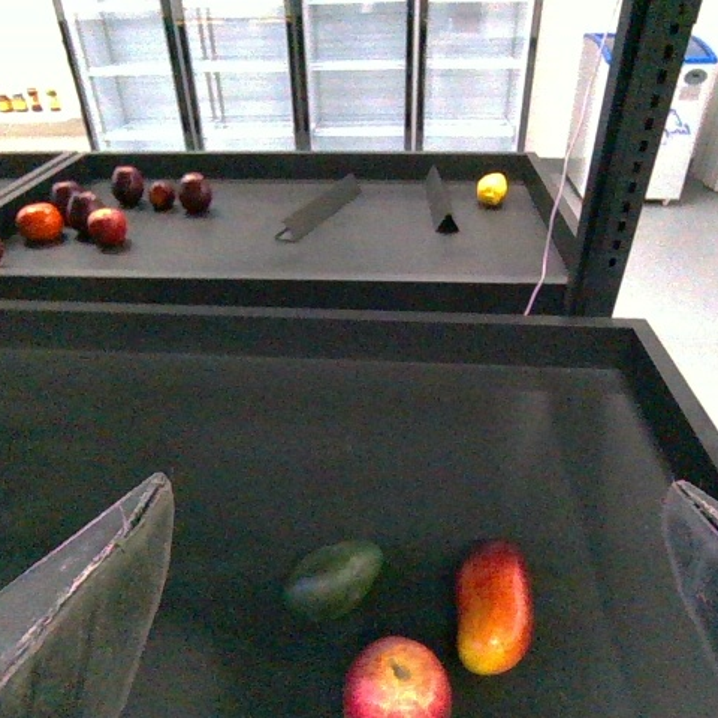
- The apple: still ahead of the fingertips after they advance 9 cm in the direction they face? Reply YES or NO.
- YES.
